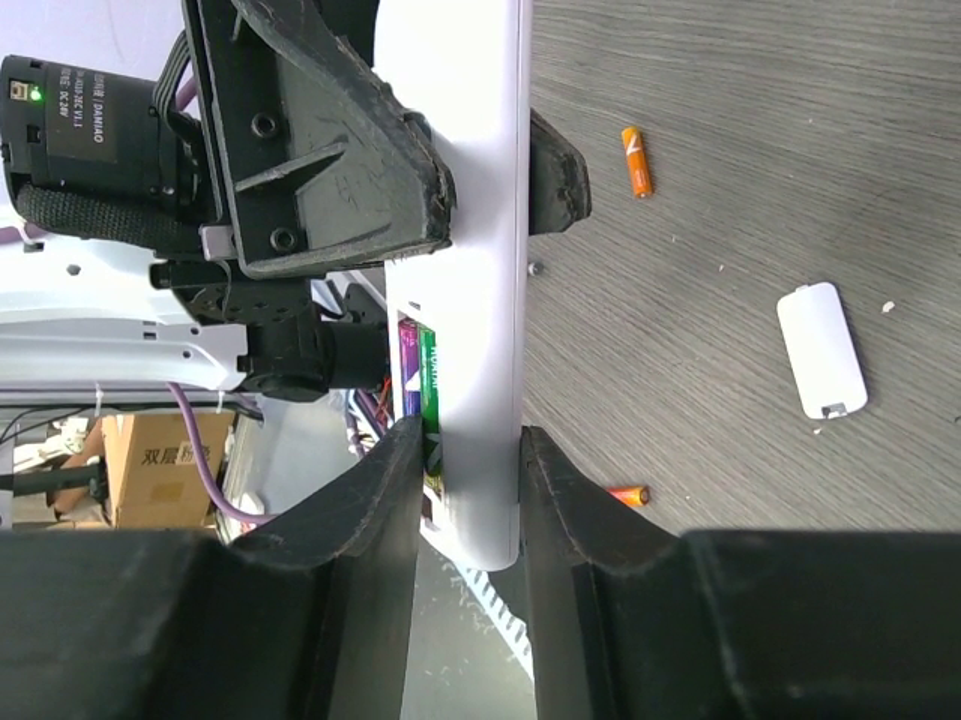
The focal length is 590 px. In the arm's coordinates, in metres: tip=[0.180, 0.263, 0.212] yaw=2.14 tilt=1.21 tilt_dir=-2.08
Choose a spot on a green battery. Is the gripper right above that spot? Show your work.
Green battery: at (428, 341)
Where the gripper would land: (807, 424)
Offset right in the picture: about 0.010 m, ignoring height (the point only appears left of the landing spot because of the viewpoint)
Offset up in the picture: about 0.021 m
Picture right, in the arm's axes = (cos(yaw), sin(yaw)) = (cos(2.14), sin(2.14)) = (-0.539, 0.842)
Picture up, in the arm's axes = (-sin(yaw), cos(yaw)) = (-0.842, -0.539)
Move = offset right * picture right + offset up * picture up = 0.010 * (-0.539, 0.842) + 0.021 * (-0.842, -0.539) = (-0.023, -0.003) m
Goal = tip + move = (0.180, 0.263) + (-0.023, -0.003) = (0.157, 0.260) m
Length of the move = sqrt((-0.023)^2 + (-0.003)^2) = 0.023 m
Lined up (within 0.02 m)? 0.023 >= 0.02, so no
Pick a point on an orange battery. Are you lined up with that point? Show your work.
Orange battery: at (632, 138)
Where the gripper would land: (807, 424)
Offset right in the picture: about -0.083 m
Offset up in the picture: about 0.166 m
Picture right, in the arm's axes = (cos(yaw), sin(yaw)) = (cos(2.14), sin(2.14)) = (-0.539, 0.842)
Picture up, in the arm's axes = (-sin(yaw), cos(yaw)) = (-0.842, -0.539)
Move = offset right * picture right + offset up * picture up = -0.083 * (-0.539, 0.842) + 0.166 * (-0.842, -0.539) = (-0.095, -0.159) m
Goal = tip + move = (0.180, 0.263) + (-0.095, -0.159) = (0.085, 0.104) m
Length of the move = sqrt((-0.095)^2 + (-0.159)^2) = 0.185 m
Lined up (within 0.02 m)? 0.185 >= 0.02, so no
